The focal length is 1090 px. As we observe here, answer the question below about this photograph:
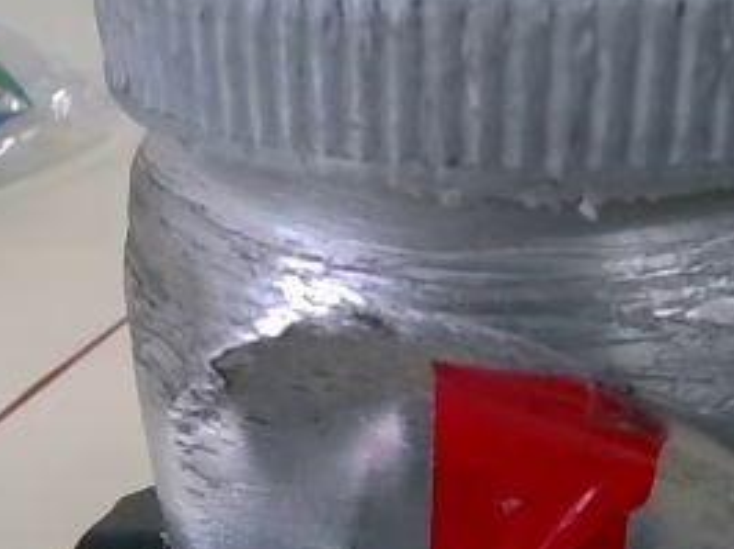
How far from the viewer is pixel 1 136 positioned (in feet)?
1.551

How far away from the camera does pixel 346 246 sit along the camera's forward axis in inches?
2.26

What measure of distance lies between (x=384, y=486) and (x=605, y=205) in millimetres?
19

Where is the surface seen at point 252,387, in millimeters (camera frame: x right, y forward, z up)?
(-6, 61, -6)

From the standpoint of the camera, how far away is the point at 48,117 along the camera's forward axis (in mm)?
498

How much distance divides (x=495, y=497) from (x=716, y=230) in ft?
0.058

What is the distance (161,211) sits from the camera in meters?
0.065

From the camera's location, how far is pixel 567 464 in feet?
0.183

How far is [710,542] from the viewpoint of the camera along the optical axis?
57mm

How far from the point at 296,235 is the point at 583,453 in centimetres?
1.9

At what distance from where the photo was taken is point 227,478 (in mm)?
63

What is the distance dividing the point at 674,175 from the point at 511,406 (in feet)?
0.046

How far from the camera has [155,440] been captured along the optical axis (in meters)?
0.068

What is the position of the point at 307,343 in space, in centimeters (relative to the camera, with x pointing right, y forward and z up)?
(-0.3, 5.9, -0.4)

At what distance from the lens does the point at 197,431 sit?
0.208 ft

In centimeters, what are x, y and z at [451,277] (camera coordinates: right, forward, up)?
(0.4, 5.6, 0.0)
